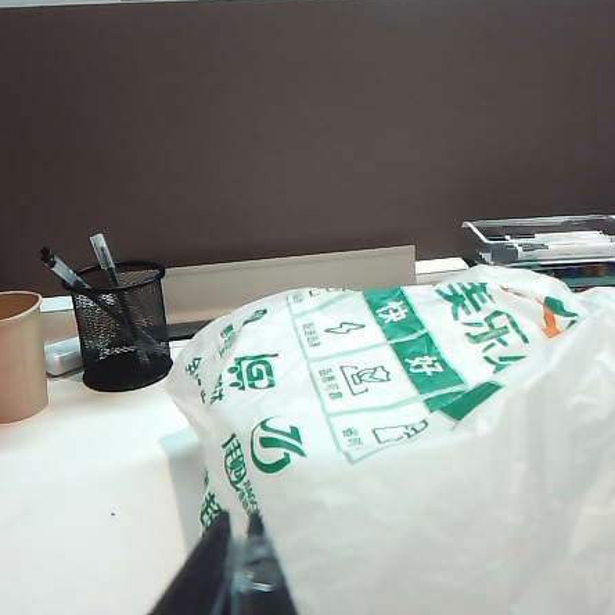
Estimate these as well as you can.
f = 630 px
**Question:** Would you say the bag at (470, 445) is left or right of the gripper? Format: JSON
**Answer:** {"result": "right"}

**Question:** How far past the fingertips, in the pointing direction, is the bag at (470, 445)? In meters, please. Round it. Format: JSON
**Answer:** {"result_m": 0.10}

